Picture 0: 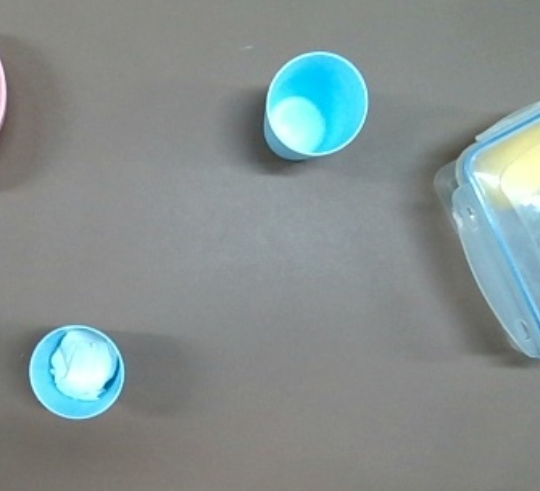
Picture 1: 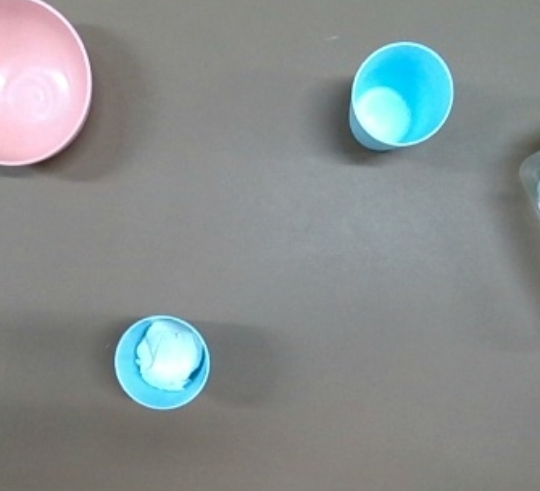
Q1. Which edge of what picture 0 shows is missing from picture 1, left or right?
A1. right

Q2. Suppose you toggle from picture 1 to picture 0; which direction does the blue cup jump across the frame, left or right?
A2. left

